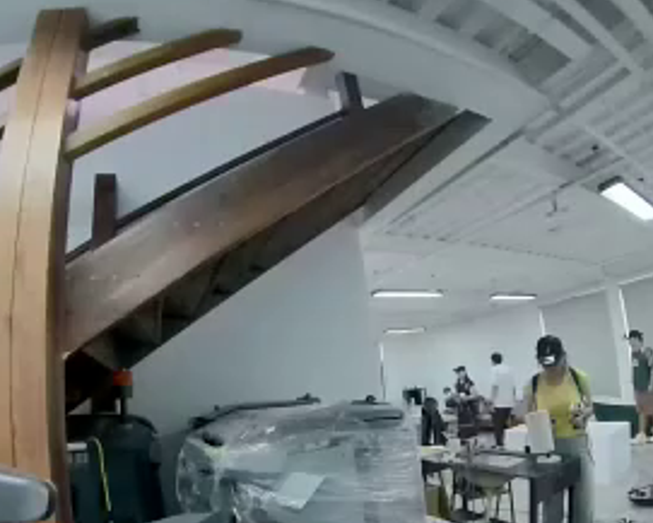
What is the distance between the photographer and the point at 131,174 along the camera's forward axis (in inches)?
90.64

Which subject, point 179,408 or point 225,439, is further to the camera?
point 179,408

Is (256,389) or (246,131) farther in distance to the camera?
(246,131)

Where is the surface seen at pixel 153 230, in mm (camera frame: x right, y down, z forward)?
(-469, -99, 930)

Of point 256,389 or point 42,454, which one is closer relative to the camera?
point 42,454

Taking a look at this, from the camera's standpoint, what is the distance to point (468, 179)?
103.48 inches

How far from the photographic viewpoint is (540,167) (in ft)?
8.207

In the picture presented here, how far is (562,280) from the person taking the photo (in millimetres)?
4990

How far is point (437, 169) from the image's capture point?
234.4 centimetres

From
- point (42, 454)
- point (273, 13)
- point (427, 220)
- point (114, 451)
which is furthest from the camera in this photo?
point (427, 220)

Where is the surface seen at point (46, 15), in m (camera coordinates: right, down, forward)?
(-0.815, -0.835, 0.861)

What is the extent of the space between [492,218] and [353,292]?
1.595 meters

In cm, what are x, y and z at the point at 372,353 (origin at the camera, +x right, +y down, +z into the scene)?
(36.4, 68.9, 276.6)

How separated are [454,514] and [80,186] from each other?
3480mm

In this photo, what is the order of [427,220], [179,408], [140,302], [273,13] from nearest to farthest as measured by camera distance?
[140,302] → [273,13] → [179,408] → [427,220]

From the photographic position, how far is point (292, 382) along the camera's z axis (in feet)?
7.790

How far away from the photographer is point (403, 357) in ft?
14.931

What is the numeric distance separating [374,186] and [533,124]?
1097 mm

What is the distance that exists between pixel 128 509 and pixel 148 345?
3.484 feet

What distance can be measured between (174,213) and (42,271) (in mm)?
414

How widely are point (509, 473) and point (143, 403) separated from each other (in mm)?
2243

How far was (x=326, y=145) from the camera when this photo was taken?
4.286 feet

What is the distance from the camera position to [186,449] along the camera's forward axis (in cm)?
105.3
